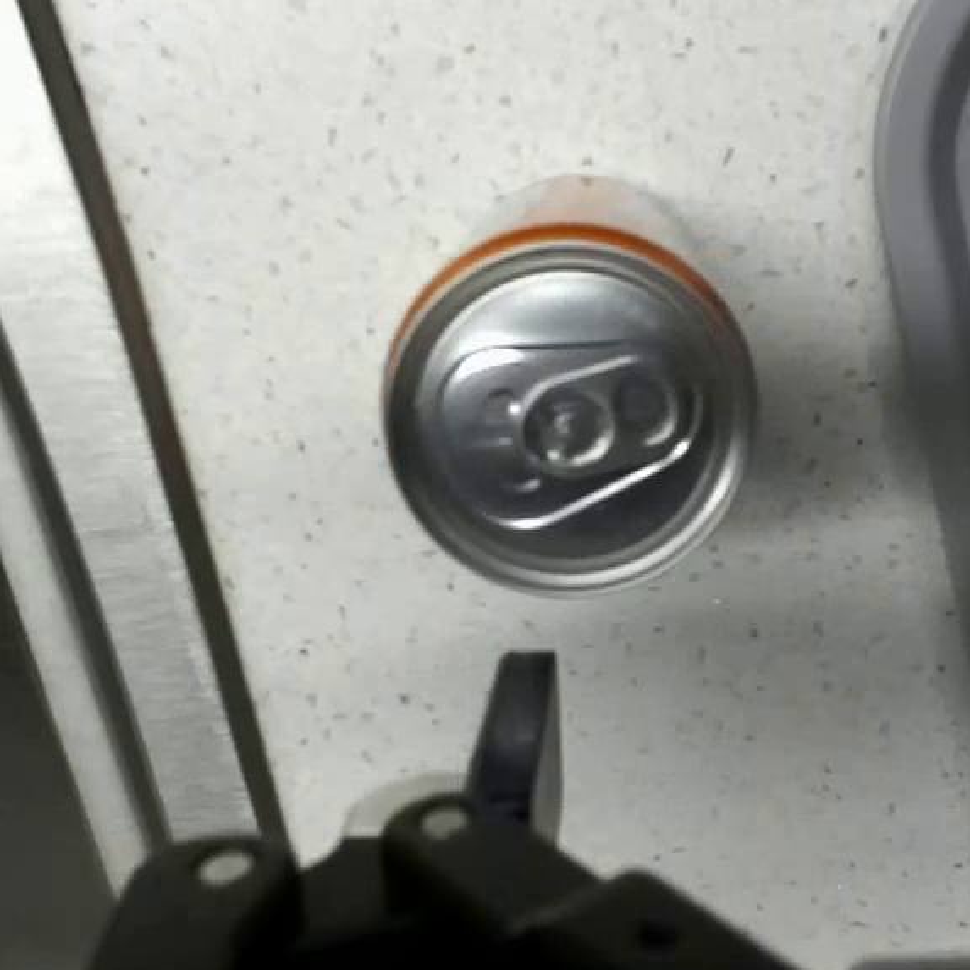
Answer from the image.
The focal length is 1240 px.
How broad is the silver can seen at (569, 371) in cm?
around 5 centimeters
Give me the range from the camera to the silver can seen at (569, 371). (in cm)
around 18 centimeters
